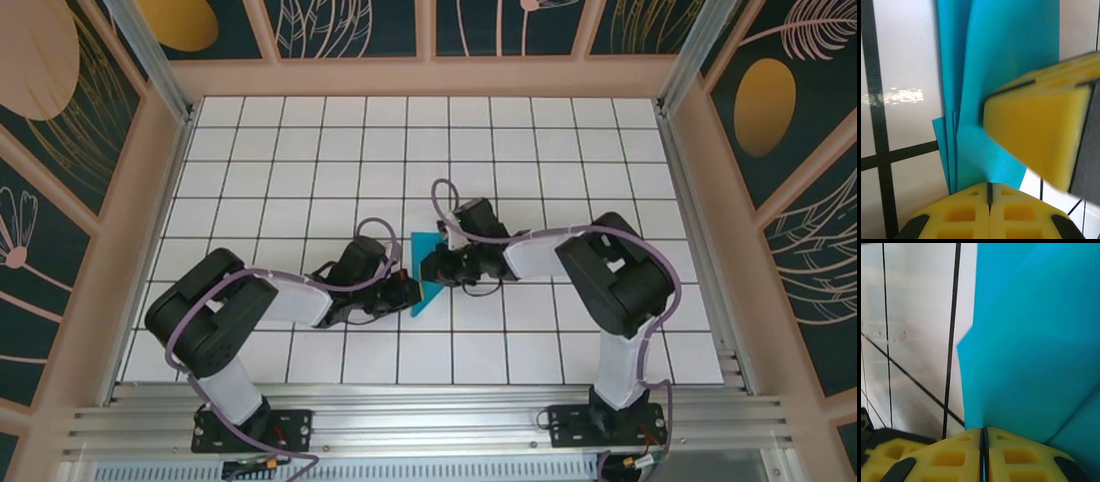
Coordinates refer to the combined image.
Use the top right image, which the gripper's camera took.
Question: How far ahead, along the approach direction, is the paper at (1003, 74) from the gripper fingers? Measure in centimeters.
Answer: 2.5 centimeters ahead.

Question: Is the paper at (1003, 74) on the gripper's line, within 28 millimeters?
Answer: No.

